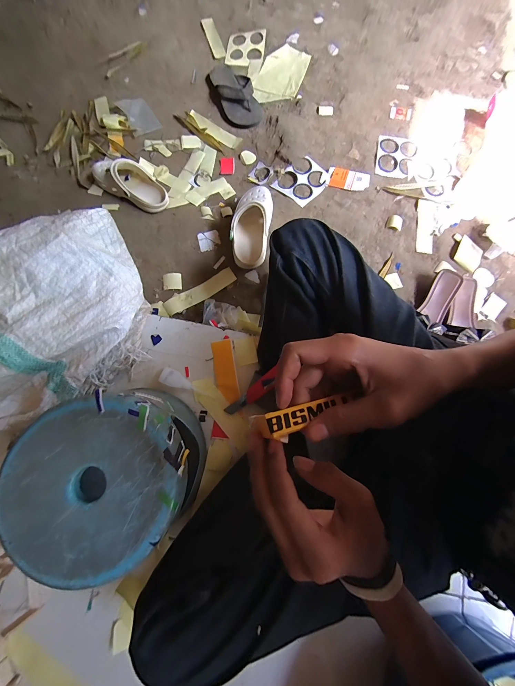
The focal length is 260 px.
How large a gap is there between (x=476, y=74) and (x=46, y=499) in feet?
4.947

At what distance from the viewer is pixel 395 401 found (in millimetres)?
190

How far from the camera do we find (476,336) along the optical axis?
1.929 feet

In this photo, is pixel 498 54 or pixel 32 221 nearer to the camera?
pixel 32 221

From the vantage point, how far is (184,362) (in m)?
0.523

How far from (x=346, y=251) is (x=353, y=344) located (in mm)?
307

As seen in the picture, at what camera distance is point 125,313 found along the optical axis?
1.484 feet

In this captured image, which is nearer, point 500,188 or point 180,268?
point 180,268

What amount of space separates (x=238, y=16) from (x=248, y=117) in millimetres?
460

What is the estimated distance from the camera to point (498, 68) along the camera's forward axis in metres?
0.803

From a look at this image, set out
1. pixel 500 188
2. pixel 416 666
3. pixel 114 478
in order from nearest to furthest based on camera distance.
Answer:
1. pixel 416 666
2. pixel 114 478
3. pixel 500 188

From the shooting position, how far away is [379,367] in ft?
0.635

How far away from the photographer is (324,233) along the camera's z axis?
0.453 metres

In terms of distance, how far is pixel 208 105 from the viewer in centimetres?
85.3

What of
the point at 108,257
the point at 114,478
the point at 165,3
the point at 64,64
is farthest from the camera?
the point at 165,3

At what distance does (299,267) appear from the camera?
44.6 cm

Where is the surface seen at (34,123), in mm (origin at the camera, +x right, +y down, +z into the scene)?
(-719, -710, 824)

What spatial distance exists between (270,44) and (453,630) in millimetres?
1601

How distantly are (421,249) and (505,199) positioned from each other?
32.8cm

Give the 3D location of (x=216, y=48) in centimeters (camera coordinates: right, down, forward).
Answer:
(-14.2, -103.5, 89.6)

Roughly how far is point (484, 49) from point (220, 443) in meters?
1.453

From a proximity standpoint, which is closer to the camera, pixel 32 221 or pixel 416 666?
pixel 416 666

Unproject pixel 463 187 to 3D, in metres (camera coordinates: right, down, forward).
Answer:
(0.595, -0.449, 0.737)
